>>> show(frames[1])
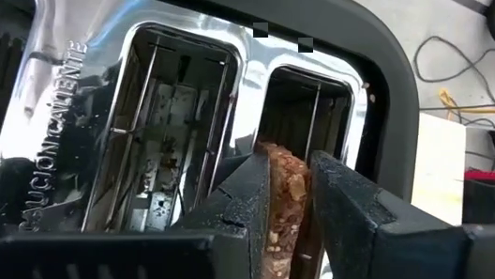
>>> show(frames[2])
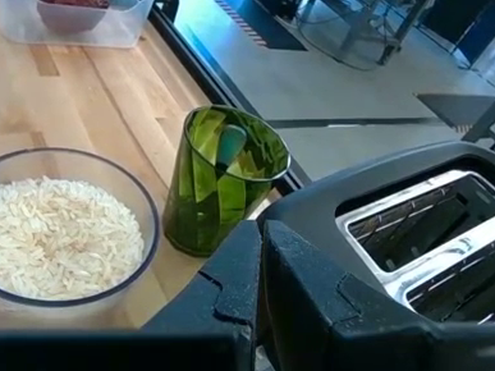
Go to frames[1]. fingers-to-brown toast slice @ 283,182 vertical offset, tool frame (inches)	0.2 down
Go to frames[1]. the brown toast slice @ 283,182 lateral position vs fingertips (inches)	0.2 to the left
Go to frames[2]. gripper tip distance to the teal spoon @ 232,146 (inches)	7.3
